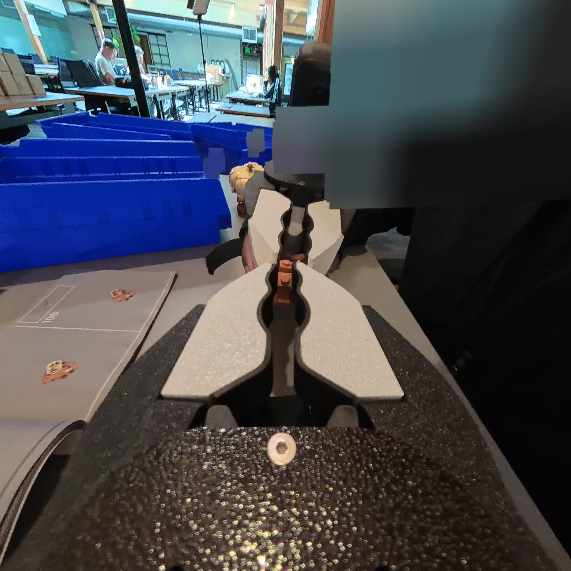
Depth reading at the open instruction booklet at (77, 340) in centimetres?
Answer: 22
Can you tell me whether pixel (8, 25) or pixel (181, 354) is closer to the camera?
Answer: pixel (181, 354)
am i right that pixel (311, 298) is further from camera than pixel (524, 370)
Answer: no
